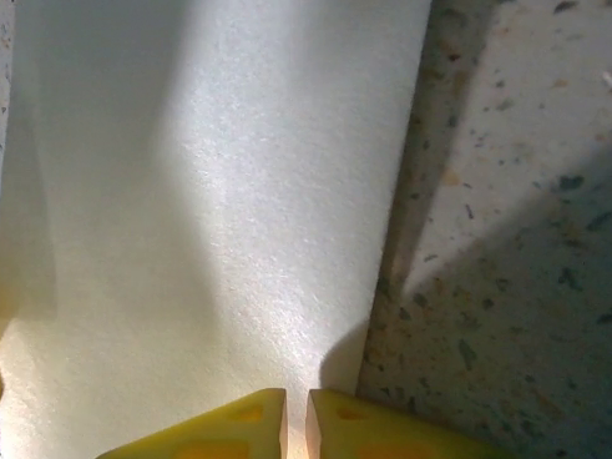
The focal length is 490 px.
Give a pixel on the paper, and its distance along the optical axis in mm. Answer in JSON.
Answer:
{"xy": [216, 152], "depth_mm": 90}

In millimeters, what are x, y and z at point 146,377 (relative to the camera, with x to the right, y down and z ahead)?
(-42, 39, 127)

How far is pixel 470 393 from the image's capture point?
7.2cm

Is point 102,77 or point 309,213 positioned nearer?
point 309,213

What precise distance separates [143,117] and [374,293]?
0.061 meters

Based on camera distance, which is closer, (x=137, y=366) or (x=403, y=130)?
(x=403, y=130)

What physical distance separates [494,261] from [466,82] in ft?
0.076

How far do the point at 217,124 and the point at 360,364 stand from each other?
0.049 meters

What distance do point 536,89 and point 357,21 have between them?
2.5cm

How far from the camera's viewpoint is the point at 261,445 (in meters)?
0.069

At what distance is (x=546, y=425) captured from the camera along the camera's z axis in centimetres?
6.6

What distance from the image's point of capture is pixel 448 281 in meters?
0.069

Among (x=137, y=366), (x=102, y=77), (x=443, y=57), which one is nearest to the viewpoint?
(x=443, y=57)

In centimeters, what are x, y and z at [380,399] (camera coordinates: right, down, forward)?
(1.3, 2.9, 8.2)

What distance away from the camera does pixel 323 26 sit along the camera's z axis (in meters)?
0.070

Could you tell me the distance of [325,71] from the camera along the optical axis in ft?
0.236

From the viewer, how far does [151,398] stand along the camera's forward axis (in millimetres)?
128

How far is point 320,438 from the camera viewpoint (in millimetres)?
71
